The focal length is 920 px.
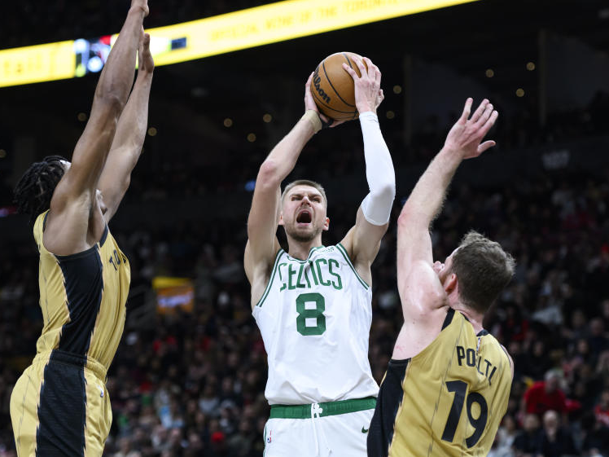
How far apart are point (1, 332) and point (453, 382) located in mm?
20446

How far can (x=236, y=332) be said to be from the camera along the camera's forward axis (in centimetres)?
1750

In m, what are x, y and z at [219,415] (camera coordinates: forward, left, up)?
(14.36, 1.33, -2.92)

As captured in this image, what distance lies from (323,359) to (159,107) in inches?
941

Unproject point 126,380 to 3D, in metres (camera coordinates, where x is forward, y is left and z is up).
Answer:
(17.83, 3.46, -2.94)

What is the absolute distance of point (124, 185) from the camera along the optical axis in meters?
4.66

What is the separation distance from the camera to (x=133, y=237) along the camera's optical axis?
81.8 ft

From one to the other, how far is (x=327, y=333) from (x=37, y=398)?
1.44 metres

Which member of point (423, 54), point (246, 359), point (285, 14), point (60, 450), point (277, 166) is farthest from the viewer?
point (423, 54)

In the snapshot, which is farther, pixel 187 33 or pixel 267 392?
pixel 187 33

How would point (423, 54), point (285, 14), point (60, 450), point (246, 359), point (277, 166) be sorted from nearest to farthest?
point (60, 450), point (277, 166), point (246, 359), point (285, 14), point (423, 54)

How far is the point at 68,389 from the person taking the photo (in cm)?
392

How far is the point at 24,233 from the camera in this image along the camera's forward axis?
27.0 metres

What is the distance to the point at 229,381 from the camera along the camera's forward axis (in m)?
14.9

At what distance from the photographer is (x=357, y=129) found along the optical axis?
2767 cm

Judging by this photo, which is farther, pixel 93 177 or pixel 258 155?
pixel 258 155

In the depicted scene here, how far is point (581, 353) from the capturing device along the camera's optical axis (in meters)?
12.1

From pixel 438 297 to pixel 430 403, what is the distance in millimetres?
394

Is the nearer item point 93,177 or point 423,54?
point 93,177

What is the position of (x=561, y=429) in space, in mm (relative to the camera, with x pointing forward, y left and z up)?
(10119, -2849, -2230)

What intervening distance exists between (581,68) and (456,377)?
21.1 m

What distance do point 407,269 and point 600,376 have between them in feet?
29.1

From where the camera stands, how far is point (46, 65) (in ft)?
71.4
